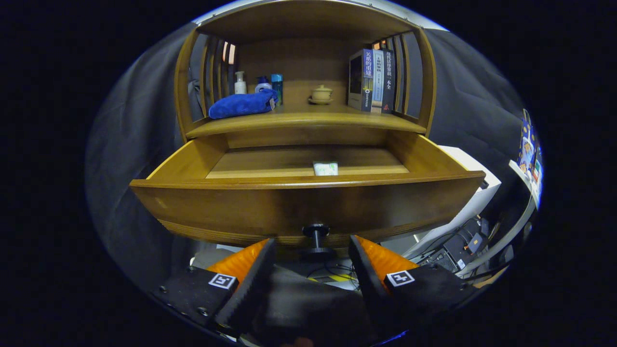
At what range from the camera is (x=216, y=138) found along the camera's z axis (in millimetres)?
359

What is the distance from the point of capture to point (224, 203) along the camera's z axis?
13.4cm

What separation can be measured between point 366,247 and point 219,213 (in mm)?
148

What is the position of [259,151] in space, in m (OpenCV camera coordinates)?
(-0.149, -0.091, 0.418)

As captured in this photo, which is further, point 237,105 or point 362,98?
point 362,98

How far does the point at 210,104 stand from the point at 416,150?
21.94 inches

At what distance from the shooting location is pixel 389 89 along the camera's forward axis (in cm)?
35.5

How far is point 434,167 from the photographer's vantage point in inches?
9.68

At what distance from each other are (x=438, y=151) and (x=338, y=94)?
1.566 ft

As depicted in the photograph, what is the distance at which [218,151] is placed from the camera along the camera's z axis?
14.83 inches

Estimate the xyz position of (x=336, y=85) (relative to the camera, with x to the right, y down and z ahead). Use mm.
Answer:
(94, -430, 516)

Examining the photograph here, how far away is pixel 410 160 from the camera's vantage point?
329mm

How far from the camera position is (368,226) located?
0.551ft

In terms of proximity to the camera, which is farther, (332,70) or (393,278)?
(332,70)

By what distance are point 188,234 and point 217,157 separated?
0.273 m

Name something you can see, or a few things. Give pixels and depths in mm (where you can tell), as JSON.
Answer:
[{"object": "wooden drawer", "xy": [308, 202]}, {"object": "bench", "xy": [303, 117], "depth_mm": 284}, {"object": "small packet", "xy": [325, 168]}, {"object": "lidded cup", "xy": [321, 93], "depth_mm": 456}, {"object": "folded blue towel", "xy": [242, 104], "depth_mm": 328}, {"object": "drawer knob", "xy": [315, 230]}]

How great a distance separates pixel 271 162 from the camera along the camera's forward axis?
371mm

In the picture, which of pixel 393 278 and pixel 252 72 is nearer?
pixel 393 278
